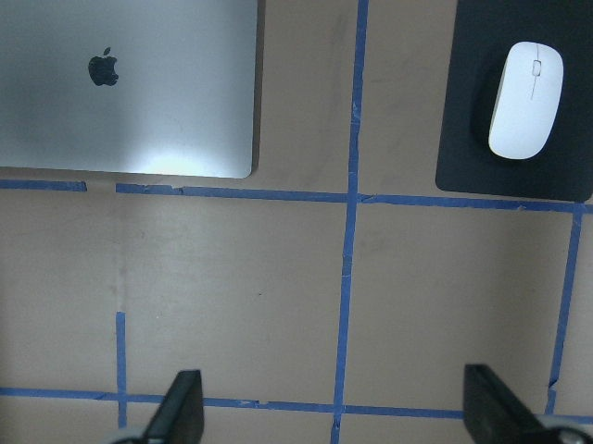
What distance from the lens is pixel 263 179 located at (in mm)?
452

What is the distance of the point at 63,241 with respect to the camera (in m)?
0.468

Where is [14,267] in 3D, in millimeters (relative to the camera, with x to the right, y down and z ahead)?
(-313, 51, 474)

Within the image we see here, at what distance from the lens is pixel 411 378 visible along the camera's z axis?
0.482 metres

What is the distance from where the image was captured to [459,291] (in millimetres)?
466

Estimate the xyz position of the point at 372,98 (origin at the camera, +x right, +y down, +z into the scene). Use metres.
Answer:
(0.075, -0.126, 0.437)

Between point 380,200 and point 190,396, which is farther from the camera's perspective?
point 380,200

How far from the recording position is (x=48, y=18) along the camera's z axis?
1.398 ft

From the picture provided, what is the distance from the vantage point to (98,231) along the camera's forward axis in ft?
1.527

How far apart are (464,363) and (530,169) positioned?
0.724 ft

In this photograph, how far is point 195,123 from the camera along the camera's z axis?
0.439 m

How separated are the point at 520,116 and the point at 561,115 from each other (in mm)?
57

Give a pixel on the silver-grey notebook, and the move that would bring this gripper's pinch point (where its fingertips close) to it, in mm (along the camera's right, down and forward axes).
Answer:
(130, 93), offset (-182, -187, 275)

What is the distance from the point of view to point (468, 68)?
431mm

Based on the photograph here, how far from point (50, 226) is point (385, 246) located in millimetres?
362

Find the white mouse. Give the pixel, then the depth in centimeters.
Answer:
(525, 99), 41.2 centimeters

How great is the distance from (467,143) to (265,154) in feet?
0.682

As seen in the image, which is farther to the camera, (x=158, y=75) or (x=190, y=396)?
(x=158, y=75)

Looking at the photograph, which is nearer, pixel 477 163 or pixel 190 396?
pixel 190 396
